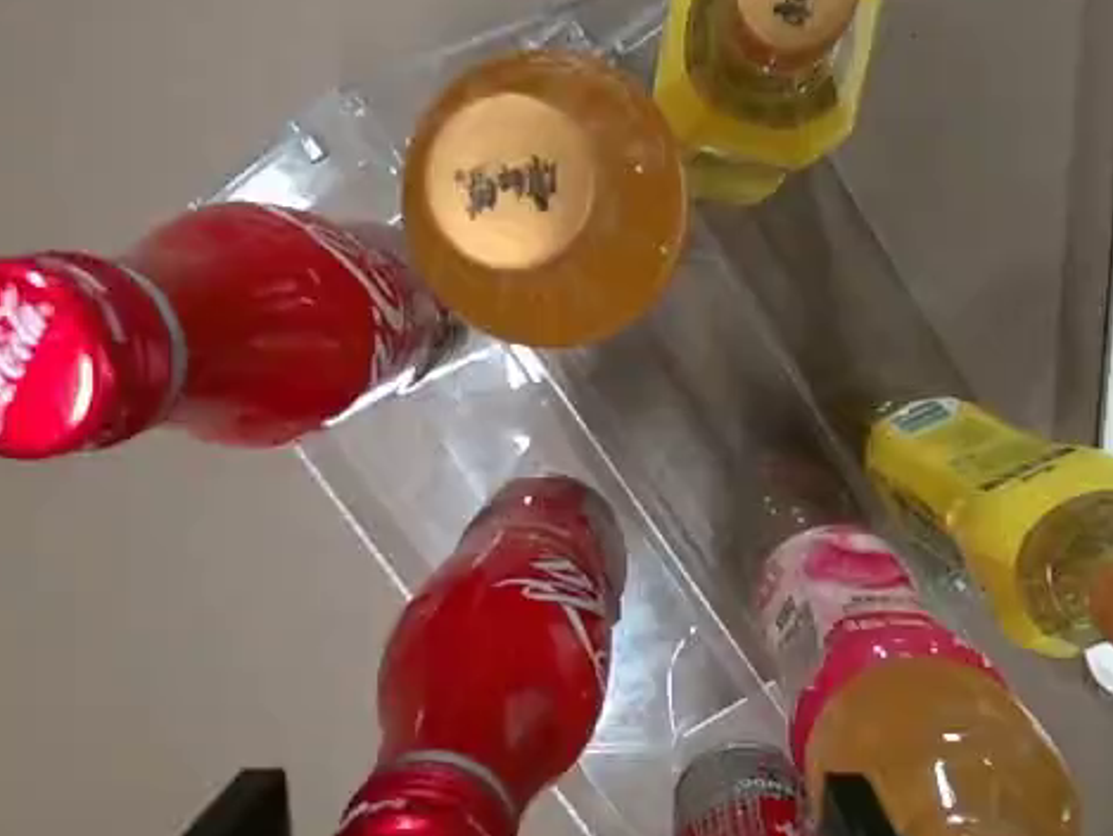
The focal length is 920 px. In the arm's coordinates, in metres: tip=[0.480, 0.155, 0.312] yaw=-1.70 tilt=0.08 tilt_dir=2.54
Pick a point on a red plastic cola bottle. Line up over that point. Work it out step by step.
Red plastic cola bottle: pixel (490, 678)
Where the gripper would land: (576, 709)
Error right in the image ~ -0.016 m
Error up in the image ~ 0.010 m
Image right, in the arm's axes = (cos(yaw), sin(yaw)) = (cos(-1.70), sin(-1.70)) = (-0.129, -0.992)
Image up, in the arm's axes = (-sin(yaw), cos(yaw)) = (0.992, -0.129)
Move = error right * image right + error up * image up = -0.016 * (-0.129, -0.992) + 0.010 * (0.992, -0.129) = (0.012, 0.015) m
Goal = tip + move = (0.480, 0.155) + (0.012, 0.015) = (0.492, 0.170) m
Length of the move = sqrt(0.012**2 + 0.015**2) = 0.019 m
Lined up before moving (within 0.02 m)? 0.019 < 0.02, so yes
